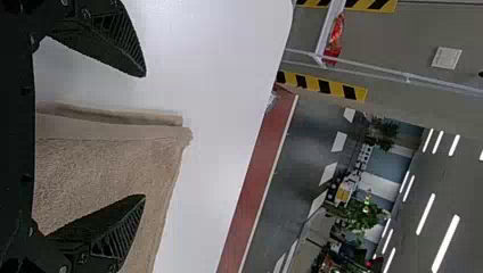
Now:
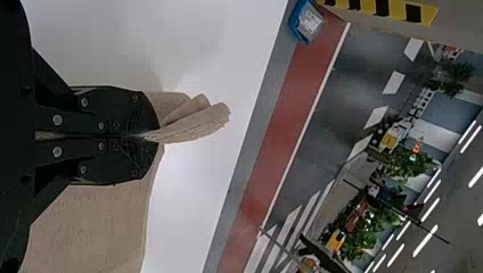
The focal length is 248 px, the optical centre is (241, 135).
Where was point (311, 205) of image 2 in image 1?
[278, 270]
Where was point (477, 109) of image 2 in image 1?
[408, 161]
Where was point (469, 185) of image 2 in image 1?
[417, 233]
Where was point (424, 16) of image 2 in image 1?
[358, 95]
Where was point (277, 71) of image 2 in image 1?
hidden
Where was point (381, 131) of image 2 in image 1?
[334, 186]
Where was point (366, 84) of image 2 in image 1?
[316, 145]
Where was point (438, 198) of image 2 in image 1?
[393, 248]
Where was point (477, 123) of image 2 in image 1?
[411, 173]
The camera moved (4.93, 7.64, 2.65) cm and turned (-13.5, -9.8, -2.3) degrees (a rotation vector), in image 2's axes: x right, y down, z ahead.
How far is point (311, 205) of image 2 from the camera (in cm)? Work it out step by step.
In image 1: (278, 270)
Lens distortion: small
Corrected for the turn = (278, 270) rotated by (13.5, 9.8, 2.3) degrees = (313, 207)
Disparity in x = 313 - 311 = 2 px, too small to triangulate
Depth ~ 555.5 cm
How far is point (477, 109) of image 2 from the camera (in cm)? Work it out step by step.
In image 1: (408, 161)
Lens distortion: small
Corrected for the turn = (408, 161) rotated by (13.5, 9.8, 2.3) degrees = (478, 110)
Disparity in x = 478 - 477 = 1 px, too small to triangulate
Depth ~ 1131.3 cm
